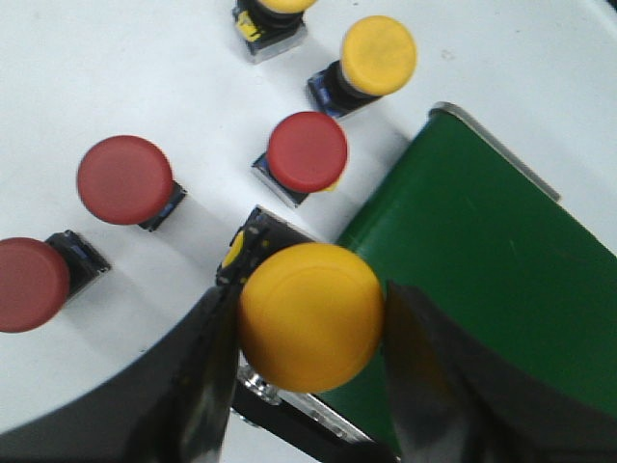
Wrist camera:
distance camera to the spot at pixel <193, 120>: 27.9 cm
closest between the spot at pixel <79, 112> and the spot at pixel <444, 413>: The spot at pixel <444, 413>
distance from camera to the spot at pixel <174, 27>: 27.9 cm
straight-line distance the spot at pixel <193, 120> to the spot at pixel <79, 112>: 6.1 cm
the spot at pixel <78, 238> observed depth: 25.1 cm
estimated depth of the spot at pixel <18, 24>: 26.1 cm
